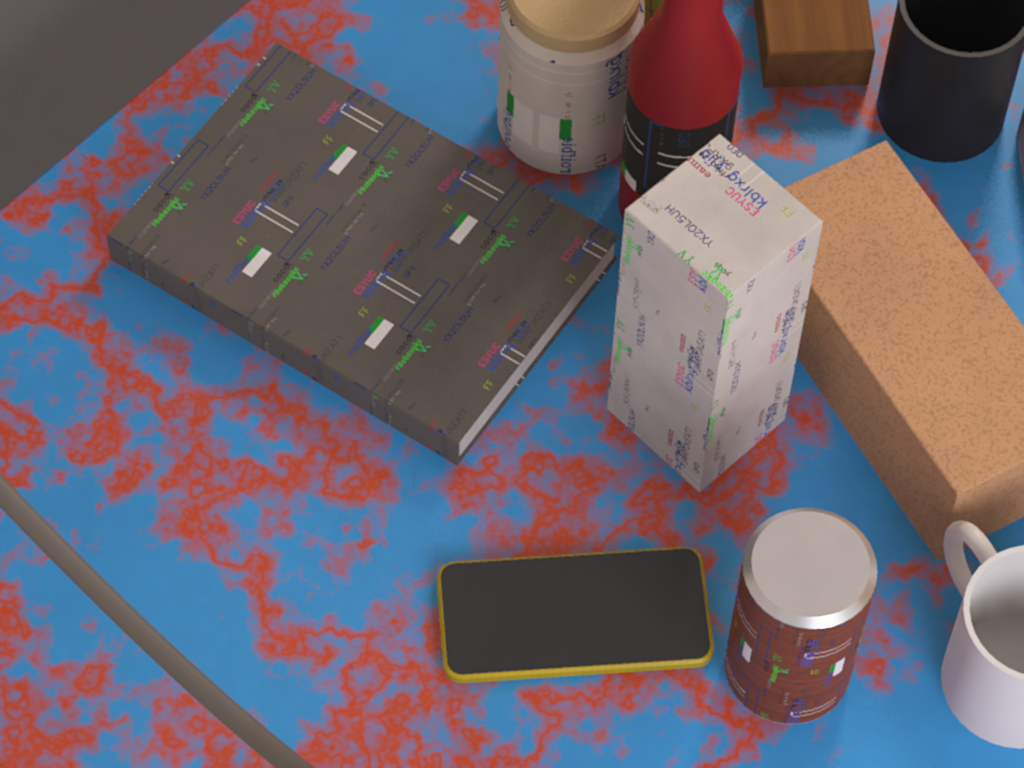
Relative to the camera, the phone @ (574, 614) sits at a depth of 1.61m.
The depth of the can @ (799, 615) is 1.48m.
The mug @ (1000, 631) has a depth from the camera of 1.61m.
